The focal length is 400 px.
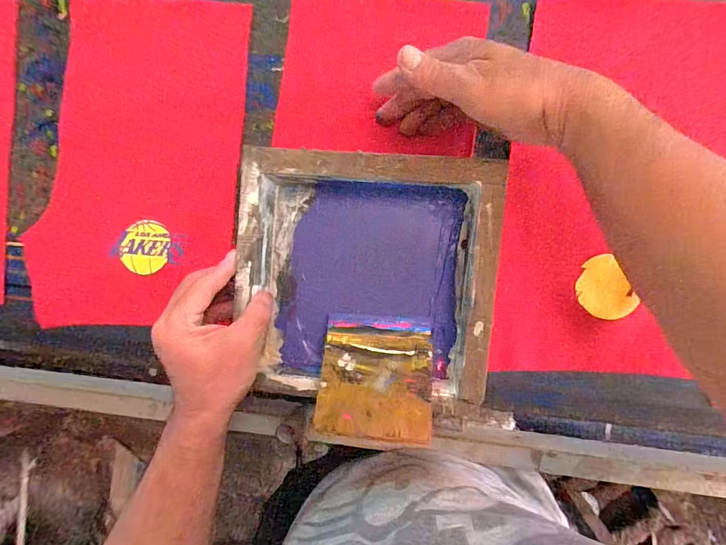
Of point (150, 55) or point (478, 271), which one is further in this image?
point (150, 55)

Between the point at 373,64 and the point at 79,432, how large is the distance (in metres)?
1.692

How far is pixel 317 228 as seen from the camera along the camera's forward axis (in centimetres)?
41.6

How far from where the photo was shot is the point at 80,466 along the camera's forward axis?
147.8cm

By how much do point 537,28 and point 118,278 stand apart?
21.16 inches

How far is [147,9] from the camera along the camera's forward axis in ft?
1.388

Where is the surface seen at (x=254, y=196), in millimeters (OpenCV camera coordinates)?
(-101, -70, 368)

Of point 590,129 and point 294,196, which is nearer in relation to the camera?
point 590,129

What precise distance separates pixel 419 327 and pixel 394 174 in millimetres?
151

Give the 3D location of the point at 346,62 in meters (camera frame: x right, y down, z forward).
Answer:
(-0.017, -0.216, 0.410)

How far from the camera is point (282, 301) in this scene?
423mm

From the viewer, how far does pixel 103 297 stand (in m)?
0.489

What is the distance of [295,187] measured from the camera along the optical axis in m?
0.412

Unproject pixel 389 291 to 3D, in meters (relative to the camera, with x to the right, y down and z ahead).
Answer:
(0.027, 0.020, 0.417)

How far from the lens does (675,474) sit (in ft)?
1.293

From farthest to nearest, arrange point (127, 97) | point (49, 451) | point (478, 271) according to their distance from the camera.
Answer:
point (49, 451)
point (127, 97)
point (478, 271)

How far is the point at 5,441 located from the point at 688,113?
215.9cm

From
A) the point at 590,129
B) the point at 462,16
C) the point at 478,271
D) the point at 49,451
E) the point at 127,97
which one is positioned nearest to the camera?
the point at 590,129

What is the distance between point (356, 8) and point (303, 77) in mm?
86

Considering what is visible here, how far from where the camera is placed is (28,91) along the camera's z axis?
437 millimetres

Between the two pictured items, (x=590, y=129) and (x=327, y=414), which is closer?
(x=590, y=129)

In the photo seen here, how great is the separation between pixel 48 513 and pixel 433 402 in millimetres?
1750

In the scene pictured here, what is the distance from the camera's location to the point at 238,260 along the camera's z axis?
375mm
